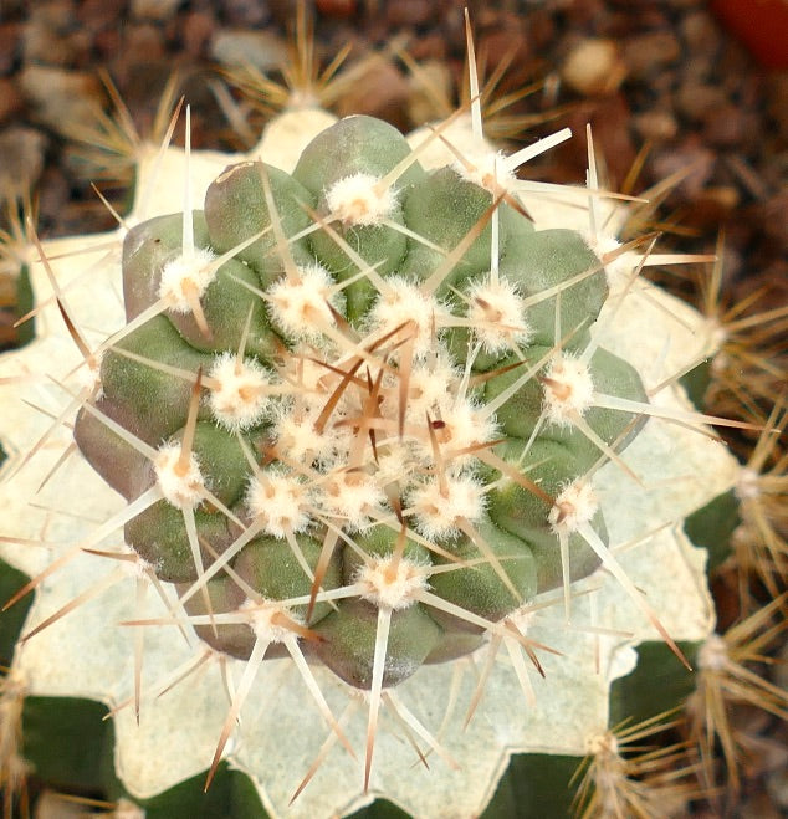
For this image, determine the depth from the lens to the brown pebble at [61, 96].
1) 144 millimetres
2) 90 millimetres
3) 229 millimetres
3) 229 millimetres
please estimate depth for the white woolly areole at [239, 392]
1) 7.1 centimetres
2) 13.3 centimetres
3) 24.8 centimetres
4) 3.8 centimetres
2) 13.3 centimetres
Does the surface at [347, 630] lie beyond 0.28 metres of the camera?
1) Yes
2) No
2) No
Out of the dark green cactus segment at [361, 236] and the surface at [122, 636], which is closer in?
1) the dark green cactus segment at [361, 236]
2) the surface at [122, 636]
1) the dark green cactus segment at [361, 236]
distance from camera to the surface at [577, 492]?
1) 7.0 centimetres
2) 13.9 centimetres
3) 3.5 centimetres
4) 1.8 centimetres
2) 13.9 centimetres
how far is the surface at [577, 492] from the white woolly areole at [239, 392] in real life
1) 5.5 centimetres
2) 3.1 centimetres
2) 3.1 centimetres
